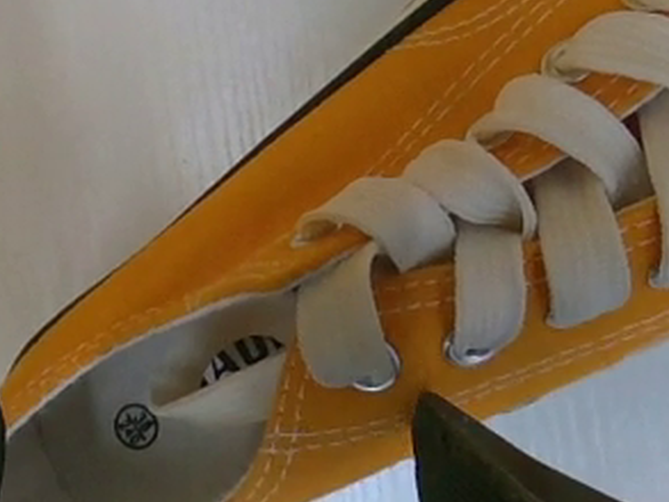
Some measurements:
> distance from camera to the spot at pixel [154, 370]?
16.5 cm, roughly.
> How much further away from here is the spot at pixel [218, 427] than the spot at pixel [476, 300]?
Roughly 2.3 cm.
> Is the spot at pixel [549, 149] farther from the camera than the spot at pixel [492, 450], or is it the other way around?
I think the spot at pixel [549, 149].
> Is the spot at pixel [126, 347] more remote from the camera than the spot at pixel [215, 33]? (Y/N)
N
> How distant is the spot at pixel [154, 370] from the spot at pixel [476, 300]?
Straight line: 6.3 cm.
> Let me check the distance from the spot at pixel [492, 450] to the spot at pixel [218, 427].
Estimated: 6.2 cm.
